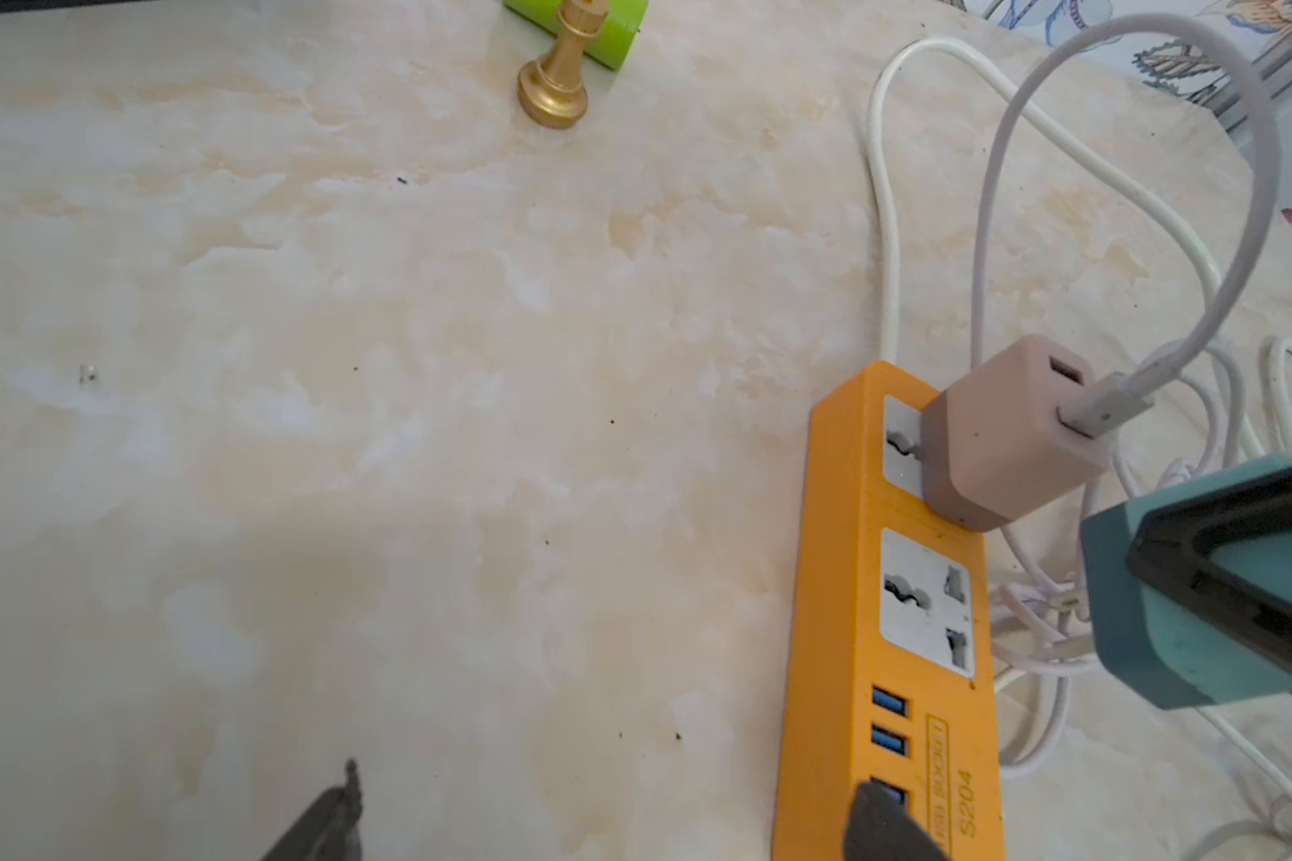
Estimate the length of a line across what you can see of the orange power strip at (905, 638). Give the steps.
Physical span ≈ 5.7 cm
Opposite edges: (792, 640), (989, 637)
Span in the image = √((989 - 792)² + (640 - 637)²) = 197 px
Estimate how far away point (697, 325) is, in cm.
26.1
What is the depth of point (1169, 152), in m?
0.543
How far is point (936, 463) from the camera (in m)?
0.218
